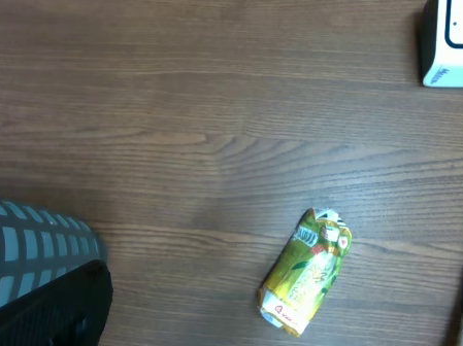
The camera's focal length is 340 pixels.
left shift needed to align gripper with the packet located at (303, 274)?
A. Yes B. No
B
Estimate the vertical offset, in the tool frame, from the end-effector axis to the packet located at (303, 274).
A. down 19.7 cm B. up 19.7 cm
A
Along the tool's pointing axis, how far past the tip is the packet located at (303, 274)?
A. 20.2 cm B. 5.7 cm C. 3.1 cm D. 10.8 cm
A
